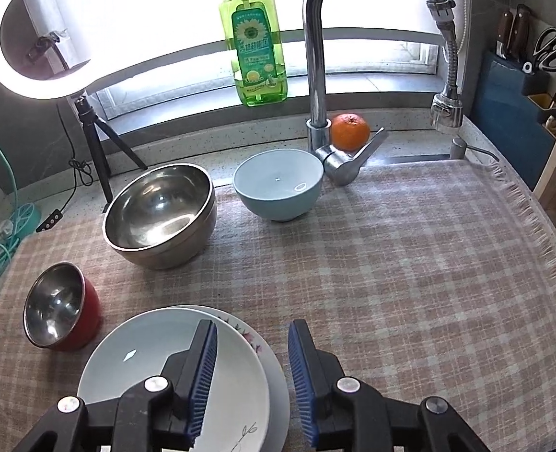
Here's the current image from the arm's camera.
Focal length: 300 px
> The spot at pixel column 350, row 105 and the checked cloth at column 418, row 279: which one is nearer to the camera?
Of the spot at pixel column 350, row 105 and the checked cloth at column 418, row 279, the lower depth value goes to the checked cloth at column 418, row 279.
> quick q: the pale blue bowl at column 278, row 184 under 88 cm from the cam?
Yes
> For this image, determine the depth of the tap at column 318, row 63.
Seen from the camera, the tap at column 318, row 63 lies at a depth of 33.0 cm.
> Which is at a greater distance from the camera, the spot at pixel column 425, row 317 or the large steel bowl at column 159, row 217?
Ranking the spot at pixel column 425, row 317 and the large steel bowl at column 159, row 217 by depth, the farther comes out as the large steel bowl at column 159, row 217.
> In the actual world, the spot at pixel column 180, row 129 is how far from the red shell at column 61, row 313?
Straight-line distance, the spot at pixel column 180, row 129 to the red shell at column 61, row 313: 39.9 cm.
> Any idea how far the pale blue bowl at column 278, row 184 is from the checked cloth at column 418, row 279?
The distance separating the pale blue bowl at column 278, row 184 and the checked cloth at column 418, row 279 is roughly 21.2 cm.
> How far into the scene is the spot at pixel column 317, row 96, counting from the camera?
The z-distance from the camera to the spot at pixel column 317, row 96 is 36.6 cm.
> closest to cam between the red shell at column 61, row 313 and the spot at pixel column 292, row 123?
When the red shell at column 61, row 313 and the spot at pixel column 292, row 123 are compared by distance to the camera, the closer is the red shell at column 61, row 313.
